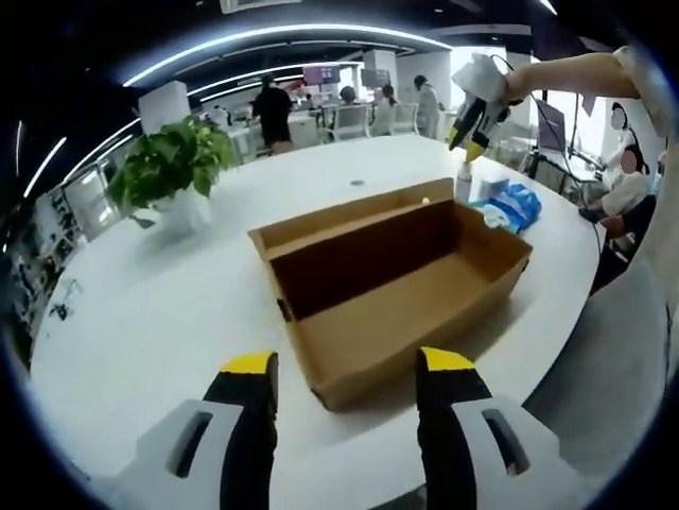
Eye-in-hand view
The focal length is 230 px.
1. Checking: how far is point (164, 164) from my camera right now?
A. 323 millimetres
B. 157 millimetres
A. 323 millimetres
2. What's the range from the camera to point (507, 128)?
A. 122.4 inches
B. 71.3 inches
A. 122.4 inches
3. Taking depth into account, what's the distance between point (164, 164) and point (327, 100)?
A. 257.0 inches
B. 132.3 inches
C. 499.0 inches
B. 132.3 inches
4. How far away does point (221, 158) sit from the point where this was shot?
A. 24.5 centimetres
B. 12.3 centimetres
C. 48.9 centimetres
C. 48.9 centimetres
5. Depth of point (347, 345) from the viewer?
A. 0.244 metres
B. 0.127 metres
A. 0.244 metres
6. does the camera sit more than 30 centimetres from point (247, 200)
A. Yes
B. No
A. Yes
